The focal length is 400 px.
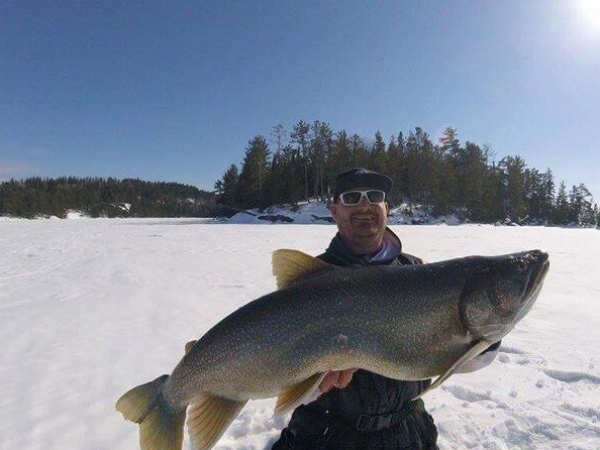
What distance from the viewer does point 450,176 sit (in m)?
51.9

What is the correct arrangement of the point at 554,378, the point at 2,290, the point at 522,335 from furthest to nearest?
the point at 2,290
the point at 522,335
the point at 554,378

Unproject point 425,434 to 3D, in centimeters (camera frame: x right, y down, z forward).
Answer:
(92, 153, 281)

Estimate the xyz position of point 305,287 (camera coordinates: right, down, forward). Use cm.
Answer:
(3, 32, 207)

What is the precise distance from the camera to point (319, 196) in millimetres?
58813

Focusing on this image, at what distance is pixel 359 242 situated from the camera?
3239 millimetres

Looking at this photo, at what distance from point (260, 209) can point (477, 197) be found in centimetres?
2946

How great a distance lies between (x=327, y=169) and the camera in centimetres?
5702

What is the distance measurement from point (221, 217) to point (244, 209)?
3.57 m

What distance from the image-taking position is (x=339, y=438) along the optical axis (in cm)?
274

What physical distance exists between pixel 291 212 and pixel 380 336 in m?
48.7

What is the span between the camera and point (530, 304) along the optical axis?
76.1 inches

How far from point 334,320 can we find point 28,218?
293 feet

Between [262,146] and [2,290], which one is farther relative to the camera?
[262,146]

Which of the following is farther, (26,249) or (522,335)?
(26,249)

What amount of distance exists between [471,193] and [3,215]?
86803 mm

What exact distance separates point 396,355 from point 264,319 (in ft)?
2.27

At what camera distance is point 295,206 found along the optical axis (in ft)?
172

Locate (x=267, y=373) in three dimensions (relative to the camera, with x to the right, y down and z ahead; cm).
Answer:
(-16, 75, 199)

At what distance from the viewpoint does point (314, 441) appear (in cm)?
277

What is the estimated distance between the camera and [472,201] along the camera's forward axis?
171 ft

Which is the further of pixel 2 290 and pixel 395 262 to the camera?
pixel 2 290

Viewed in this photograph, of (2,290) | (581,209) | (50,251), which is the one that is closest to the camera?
(2,290)
